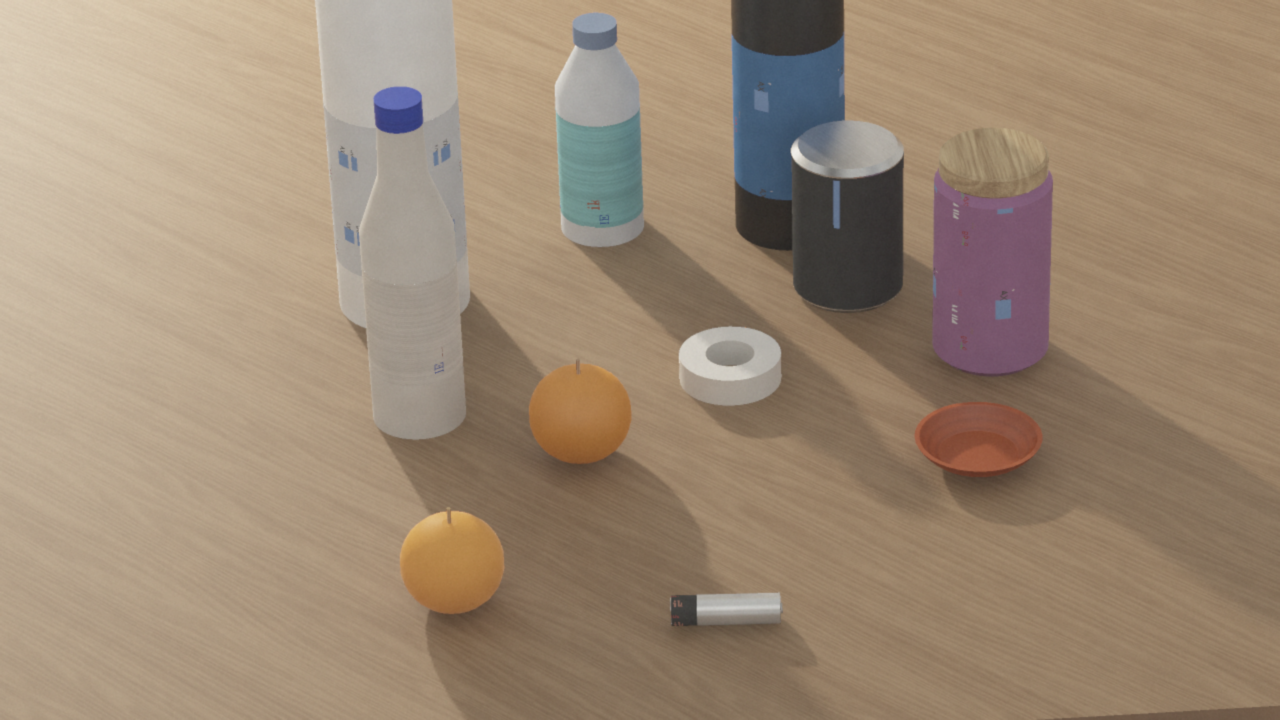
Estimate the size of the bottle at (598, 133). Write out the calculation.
True size ~ 16.4 cm
Opposite edges: (594, 13), (603, 246)
Size in the image = sqrt((603 - 594)**2 + (246 - 13)**2) = 233 px
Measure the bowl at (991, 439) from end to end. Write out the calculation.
True size ~ 7.9 cm
Opposite edges: (915, 439), (1041, 439)
Size in the image = 1041 - 915 = 126 px
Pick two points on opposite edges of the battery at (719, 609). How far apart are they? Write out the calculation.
True size ~ 6.6 cm
Opposite edges: (671, 610), (782, 608)
Size in the image = sqrt((782 - 671)**2 + (610 - 608)**2) = 111 px
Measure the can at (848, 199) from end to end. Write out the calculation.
True size ~ 12.7 cm
Opposite edges: (848, 121), (848, 312)
Size in the image = 312 - 121 = 191 px
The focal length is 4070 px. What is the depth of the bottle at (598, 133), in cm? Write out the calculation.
Depth = focal length * true size / size in the image = 4070 * 16.4 / 233 = 286.5 cm
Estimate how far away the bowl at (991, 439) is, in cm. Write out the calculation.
Depth = focal length * true size / size in the image = 4070 * 7.9 / 126 = 255.2 cm
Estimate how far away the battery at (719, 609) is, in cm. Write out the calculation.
Depth = focal length * true size / size in the image = 4070 * 6.6 / 111 = 242.0 cm
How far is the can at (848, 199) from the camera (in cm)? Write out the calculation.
Depth = focal length * true size / size in the image = 4070 * 12.7 / 191 = 270.6 cm
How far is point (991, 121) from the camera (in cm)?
293.4
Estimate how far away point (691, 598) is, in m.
2.411
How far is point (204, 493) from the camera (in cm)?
255.5
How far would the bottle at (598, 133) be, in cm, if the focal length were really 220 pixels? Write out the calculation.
Depth = focal length * true size / size in the image = 220 * 16.4 / 233 = 15.5 cm
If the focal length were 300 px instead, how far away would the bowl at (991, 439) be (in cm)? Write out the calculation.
Depth = focal length * true size / size in the image = 300 * 7.9 / 126 = 18.8 cm
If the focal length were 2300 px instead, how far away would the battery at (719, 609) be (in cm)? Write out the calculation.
Depth = focal length * true size / size in the image = 2300 * 6.6 / 111 = 136.8 cm
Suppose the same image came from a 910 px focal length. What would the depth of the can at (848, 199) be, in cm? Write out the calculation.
Depth = focal length * true size / size in the image = 910 * 12.7 / 191 = 60.5 cm
